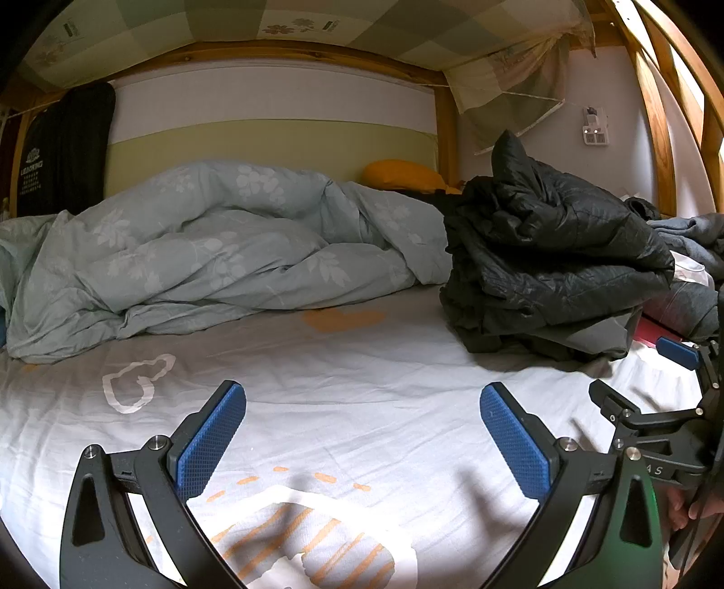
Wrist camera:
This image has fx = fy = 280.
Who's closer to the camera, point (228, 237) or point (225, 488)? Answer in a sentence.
When point (228, 237) and point (225, 488) are compared by distance to the camera, the closer is point (225, 488).
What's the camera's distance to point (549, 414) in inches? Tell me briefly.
The depth at point (549, 414) is 7.3 in.
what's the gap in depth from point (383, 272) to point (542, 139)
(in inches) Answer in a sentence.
From the camera, point (542, 139) is more distant than point (383, 272) by 6.7 in.
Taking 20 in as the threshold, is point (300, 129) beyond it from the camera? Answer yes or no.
Yes
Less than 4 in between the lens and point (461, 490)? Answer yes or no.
No
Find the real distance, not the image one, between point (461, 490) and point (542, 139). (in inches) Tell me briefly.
The distance of point (461, 490) from point (542, 139) is about 42.3 in.
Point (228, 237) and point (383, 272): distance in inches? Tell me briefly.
Point (228, 237) and point (383, 272) are 11.5 in apart.
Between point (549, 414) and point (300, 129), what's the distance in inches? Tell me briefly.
distance from point (549, 414) to point (300, 129) is roughly 43.1 in
